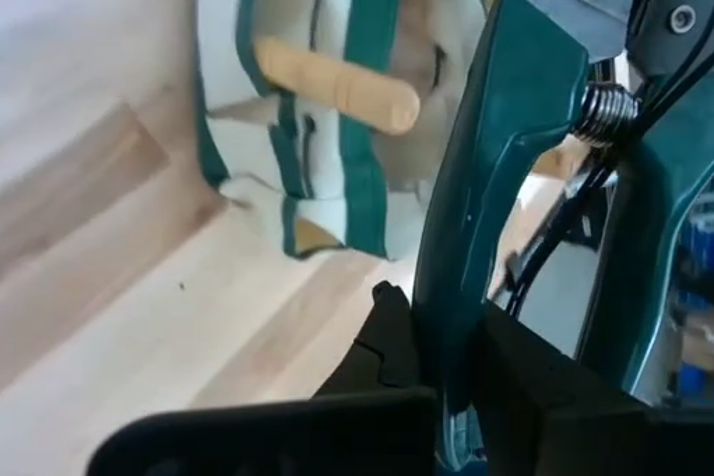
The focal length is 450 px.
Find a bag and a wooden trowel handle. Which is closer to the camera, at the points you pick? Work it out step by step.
Bag: at (331, 179), depth ≈ 20.3 cm
Wooden trowel handle: at (369, 97), depth ≈ 14.9 cm
Comparison: 14.9 < 20.3
Closer: wooden trowel handle
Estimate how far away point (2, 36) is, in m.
0.200
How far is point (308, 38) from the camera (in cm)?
18.4
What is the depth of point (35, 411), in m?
0.236
